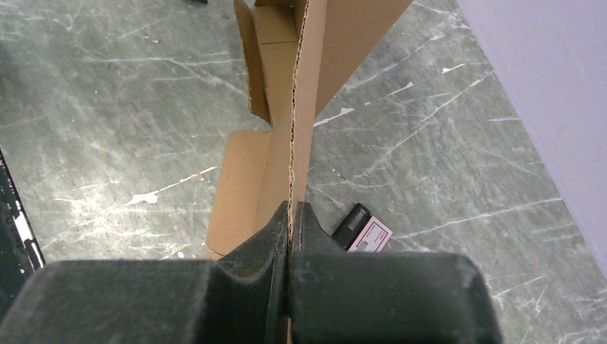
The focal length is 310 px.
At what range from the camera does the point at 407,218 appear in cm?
45.2

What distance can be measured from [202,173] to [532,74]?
0.52 m

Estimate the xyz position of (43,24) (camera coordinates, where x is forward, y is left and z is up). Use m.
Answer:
(0.396, 0.342, 0.187)

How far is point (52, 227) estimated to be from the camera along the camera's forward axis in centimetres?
35.9

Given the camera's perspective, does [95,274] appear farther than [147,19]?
No

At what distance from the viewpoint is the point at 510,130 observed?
1.695ft

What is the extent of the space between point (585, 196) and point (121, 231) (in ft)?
2.22

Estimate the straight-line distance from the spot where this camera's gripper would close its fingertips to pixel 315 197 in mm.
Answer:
280

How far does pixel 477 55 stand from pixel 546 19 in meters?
0.10

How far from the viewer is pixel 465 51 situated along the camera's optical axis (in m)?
0.53

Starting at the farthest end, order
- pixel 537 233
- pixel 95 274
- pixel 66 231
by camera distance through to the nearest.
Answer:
pixel 537 233 > pixel 66 231 > pixel 95 274

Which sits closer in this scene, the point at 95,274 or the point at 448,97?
the point at 95,274

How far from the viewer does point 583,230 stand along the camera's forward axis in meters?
0.51

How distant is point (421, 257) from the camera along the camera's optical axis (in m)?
0.03

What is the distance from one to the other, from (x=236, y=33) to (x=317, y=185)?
0.25 meters

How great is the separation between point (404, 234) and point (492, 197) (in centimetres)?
16.6

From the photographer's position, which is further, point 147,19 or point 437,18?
point 437,18

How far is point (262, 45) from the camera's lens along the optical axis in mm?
427

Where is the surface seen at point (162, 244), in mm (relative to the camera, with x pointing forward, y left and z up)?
(380, 180, -90)

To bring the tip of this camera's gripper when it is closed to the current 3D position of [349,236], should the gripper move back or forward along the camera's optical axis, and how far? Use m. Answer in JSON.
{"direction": "forward", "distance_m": 0.265}

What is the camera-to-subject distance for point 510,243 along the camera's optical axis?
480 millimetres

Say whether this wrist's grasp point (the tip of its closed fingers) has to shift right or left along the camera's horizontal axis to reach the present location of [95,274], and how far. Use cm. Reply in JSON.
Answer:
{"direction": "left", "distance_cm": 1.7}

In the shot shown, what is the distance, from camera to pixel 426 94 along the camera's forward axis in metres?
0.50

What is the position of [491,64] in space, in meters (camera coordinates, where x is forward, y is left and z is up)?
(0.536, -0.317, 0.185)

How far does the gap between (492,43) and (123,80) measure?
1.888 feet

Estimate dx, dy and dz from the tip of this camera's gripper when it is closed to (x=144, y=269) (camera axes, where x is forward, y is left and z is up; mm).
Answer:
(-116, 12, 8)

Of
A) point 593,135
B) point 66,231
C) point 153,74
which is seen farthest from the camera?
point 593,135
